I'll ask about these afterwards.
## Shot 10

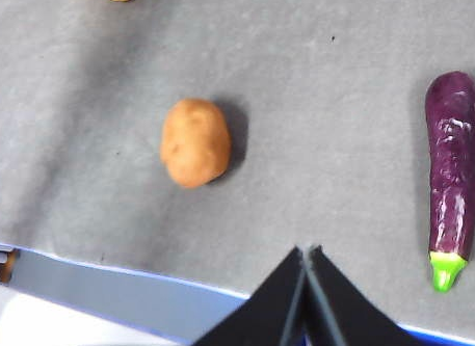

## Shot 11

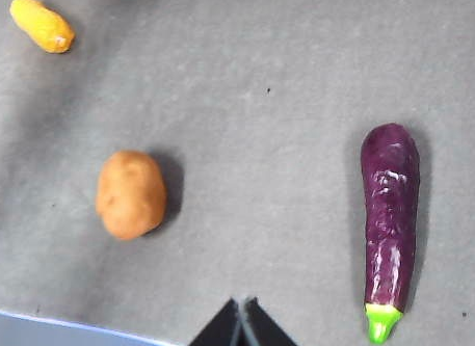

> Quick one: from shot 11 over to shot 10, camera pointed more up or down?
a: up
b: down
b
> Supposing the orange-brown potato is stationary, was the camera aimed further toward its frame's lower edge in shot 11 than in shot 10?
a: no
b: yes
a
